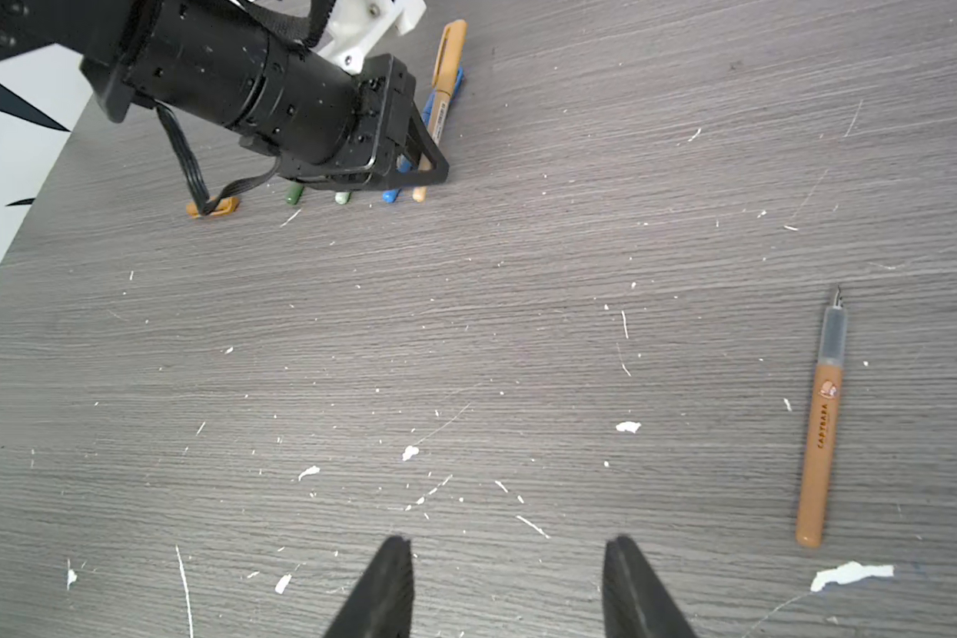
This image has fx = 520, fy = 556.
the orange-brown pen at 832,335 forward offset from the fingertips along the approach axis	0.16 m
the orange-brown pen at 832,335 side relative to gripper (left/right)	right
